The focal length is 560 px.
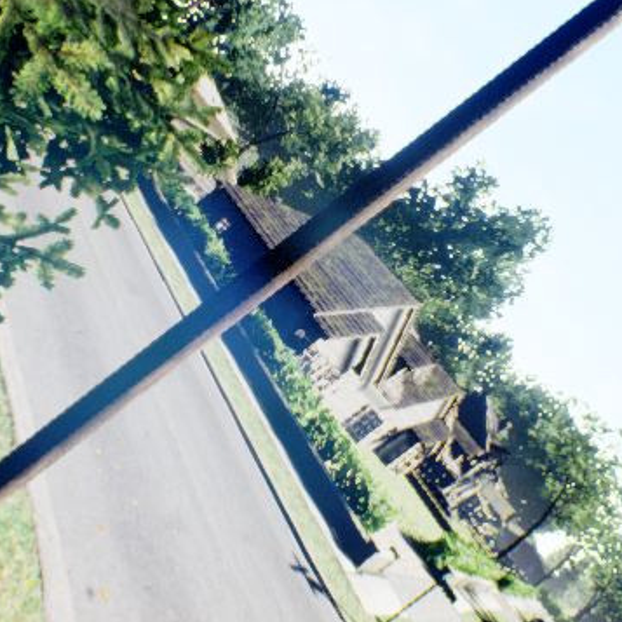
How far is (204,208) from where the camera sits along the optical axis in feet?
98.4

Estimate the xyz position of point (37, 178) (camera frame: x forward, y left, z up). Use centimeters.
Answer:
(1468, 745, 362)

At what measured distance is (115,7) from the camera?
324 cm

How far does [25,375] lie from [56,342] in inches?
61.9

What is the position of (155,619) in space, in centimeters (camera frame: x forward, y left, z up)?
(737, 200, -393)

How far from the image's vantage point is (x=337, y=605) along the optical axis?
1342 centimetres

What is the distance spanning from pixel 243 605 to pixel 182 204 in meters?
20.9

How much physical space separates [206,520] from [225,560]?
0.78m

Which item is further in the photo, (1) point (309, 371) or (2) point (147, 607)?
(1) point (309, 371)

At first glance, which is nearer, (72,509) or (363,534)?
(72,509)

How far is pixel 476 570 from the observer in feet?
124

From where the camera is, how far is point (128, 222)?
68.4 feet

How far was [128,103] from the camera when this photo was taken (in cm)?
328

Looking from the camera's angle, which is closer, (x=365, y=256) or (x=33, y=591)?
(x=33, y=591)

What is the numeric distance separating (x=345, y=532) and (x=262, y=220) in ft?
53.7

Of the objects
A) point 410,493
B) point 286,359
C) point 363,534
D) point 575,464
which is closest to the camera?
point 363,534

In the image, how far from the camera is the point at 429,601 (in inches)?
912

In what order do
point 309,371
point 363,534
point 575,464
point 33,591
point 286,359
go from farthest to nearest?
point 575,464
point 309,371
point 286,359
point 363,534
point 33,591

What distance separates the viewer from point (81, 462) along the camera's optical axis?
320 inches

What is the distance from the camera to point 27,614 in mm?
5522

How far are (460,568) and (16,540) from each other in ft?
102

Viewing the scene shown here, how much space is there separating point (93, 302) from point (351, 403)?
23.2 metres

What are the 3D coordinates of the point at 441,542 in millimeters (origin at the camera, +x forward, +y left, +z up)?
(28530, -6364, -11301)
